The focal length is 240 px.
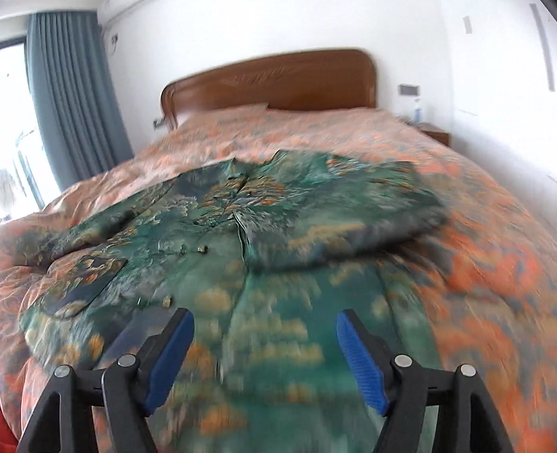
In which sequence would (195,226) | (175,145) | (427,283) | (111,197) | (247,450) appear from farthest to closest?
1. (175,145)
2. (111,197)
3. (195,226)
4. (427,283)
5. (247,450)

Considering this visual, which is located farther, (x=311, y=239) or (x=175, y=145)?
(x=175, y=145)

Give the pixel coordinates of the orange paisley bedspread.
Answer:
(507, 272)

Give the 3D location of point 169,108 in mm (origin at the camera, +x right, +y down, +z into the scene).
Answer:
(-960, -1087, 1890)

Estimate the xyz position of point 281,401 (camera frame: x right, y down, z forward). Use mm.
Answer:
(4, 111, 129)

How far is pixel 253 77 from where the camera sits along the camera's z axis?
1.703m

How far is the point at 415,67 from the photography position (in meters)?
1.525

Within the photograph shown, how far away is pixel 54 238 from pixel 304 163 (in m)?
0.677

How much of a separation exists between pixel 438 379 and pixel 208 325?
0.586 feet

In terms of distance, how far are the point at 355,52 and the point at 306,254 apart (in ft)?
6.498

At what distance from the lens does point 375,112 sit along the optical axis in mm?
1478

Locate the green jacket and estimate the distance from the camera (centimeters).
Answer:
(253, 225), 29.0 centimeters

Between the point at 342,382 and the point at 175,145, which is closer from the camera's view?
the point at 342,382

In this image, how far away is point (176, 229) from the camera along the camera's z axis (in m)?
0.376

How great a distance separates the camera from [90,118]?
1.734 m

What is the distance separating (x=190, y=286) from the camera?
0.784 feet

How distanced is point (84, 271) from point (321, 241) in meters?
0.361

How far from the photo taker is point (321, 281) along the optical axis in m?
0.219

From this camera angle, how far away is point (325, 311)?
0.619 feet
